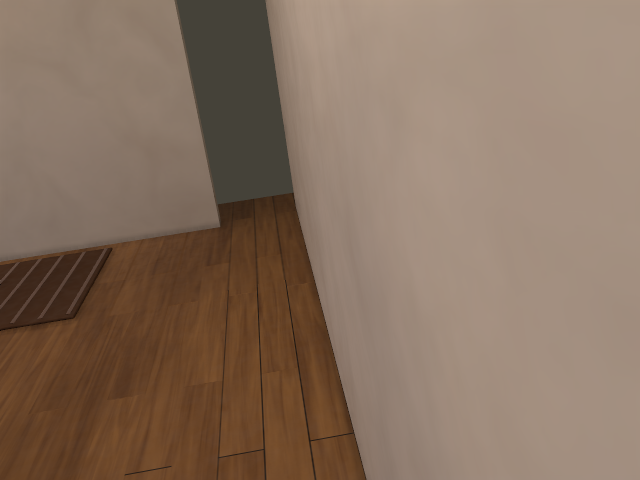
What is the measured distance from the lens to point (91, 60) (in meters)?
2.990

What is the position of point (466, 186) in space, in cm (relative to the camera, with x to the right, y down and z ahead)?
(9.0, -3.3, 35.7)

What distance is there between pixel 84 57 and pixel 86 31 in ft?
0.422

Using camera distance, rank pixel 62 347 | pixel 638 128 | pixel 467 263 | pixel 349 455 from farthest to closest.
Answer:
pixel 62 347
pixel 349 455
pixel 467 263
pixel 638 128

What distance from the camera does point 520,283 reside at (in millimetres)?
297

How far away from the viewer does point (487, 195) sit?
324 millimetres

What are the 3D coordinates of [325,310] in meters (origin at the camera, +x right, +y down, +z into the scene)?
(0.020, 0.259, 2.134)

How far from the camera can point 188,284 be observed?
271.9 cm

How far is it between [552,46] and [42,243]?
11.508 feet

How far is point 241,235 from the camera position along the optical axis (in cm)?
322.9

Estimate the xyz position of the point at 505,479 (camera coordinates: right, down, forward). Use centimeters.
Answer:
(11.9, 15.3, 37.2)

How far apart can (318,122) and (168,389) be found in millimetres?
1163

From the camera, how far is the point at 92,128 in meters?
3.113

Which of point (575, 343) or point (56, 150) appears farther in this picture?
point (56, 150)

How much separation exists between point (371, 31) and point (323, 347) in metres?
1.633

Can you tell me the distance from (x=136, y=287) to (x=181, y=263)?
0.928ft

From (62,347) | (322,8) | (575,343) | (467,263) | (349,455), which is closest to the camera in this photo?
(575,343)

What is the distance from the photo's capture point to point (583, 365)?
245 mm

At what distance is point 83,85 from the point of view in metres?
3.029

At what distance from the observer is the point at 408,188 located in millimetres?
511

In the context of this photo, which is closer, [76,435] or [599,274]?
[599,274]

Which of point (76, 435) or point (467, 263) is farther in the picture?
point (76, 435)

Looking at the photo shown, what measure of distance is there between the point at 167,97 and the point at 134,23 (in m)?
0.393
